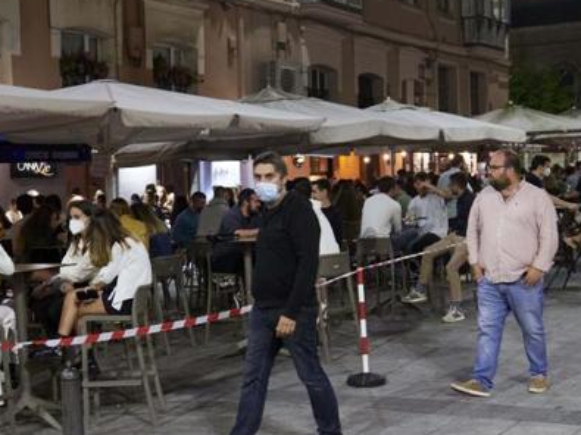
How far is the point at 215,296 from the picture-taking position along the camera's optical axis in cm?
1399

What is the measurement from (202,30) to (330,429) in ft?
54.6

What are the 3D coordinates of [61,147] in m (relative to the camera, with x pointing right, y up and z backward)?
(-3.24, 0.99, -15.32)

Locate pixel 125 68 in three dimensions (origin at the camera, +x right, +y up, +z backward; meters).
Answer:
(-3.09, 2.80, -20.32)

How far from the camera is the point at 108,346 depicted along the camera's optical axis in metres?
11.2

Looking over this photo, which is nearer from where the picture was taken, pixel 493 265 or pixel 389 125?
pixel 493 265

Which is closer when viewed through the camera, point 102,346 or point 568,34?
point 102,346

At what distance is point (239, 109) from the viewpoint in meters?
12.3

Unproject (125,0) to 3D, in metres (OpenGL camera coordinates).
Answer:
(-3.11, 4.10, -20.45)

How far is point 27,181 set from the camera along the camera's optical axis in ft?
61.5

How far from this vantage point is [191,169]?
76.2 ft

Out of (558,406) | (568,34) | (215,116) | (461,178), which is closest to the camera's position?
(558,406)

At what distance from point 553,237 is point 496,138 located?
10377 mm

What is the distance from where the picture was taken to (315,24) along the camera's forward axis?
26.8 m

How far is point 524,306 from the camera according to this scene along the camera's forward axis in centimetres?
840

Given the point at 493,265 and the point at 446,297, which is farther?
the point at 446,297

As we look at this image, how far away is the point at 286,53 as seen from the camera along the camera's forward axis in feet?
84.0

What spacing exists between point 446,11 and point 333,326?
24079 mm

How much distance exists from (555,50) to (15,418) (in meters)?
55.4

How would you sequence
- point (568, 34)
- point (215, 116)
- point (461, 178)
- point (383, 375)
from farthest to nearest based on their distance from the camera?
1. point (568, 34)
2. point (461, 178)
3. point (215, 116)
4. point (383, 375)

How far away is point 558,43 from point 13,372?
179 feet

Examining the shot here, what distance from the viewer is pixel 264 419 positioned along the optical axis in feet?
26.4

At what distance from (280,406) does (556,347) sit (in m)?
3.45
